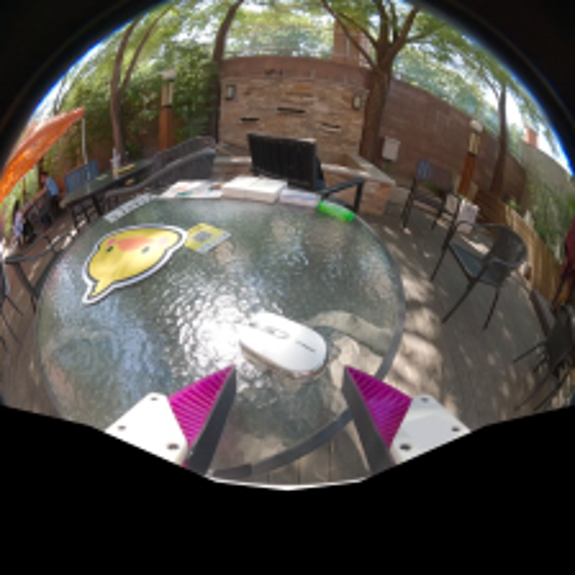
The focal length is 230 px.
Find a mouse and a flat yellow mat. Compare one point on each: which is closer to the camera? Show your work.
Mouse: at (283, 342), depth ≈ 23.0 cm
Flat yellow mat: at (129, 260), depth ≈ 33.3 cm
Compare the depths: 23.0 < 33.3
Closer: mouse
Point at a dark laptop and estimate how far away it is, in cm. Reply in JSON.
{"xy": [286, 165], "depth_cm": 100.2}
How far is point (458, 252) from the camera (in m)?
1.225
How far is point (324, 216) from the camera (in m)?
0.515
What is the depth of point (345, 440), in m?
0.759
